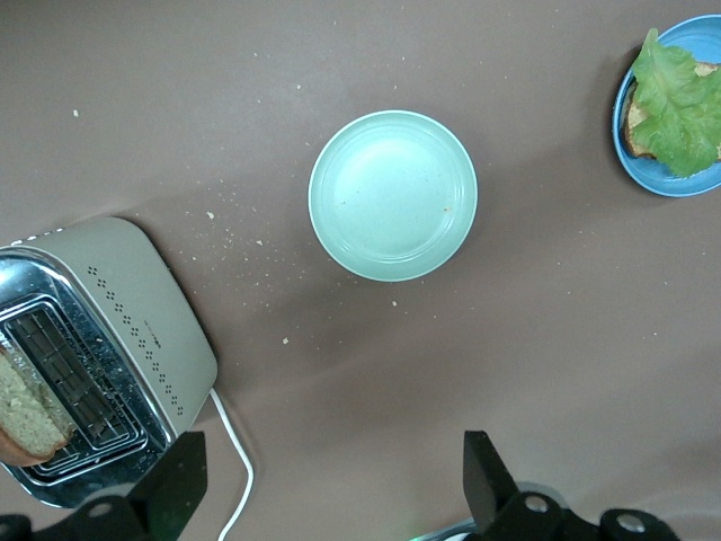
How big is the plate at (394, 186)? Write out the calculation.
Real size: about 19.8 cm
Edge pixels: (393, 111), (393, 281)
Size in pixels = 281 - 111 = 170 px
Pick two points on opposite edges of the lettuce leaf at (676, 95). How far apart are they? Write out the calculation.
Real size: about 13.6 cm
Edge pixels: (676, 46), (676, 175)
Size in pixels = 175 - 46 = 129 px
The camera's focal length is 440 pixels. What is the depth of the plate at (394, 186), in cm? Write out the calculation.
Depth = focal length * real size / size in pixels = 440 * 19.8 / 170 = 51.2 cm
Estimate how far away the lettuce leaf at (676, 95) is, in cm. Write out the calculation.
Depth = focal length * real size / size in pixels = 440 * 13.6 / 129 = 46.4 cm
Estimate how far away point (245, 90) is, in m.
0.485
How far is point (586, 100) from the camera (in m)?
0.514
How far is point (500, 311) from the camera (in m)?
0.582
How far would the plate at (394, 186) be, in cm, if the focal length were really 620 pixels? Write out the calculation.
Depth = focal length * real size / size in pixels = 620 * 19.8 / 170 = 72.2 cm
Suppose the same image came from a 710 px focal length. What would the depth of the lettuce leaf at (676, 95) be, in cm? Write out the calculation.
Depth = focal length * real size / size in pixels = 710 * 13.6 / 129 = 74.9 cm
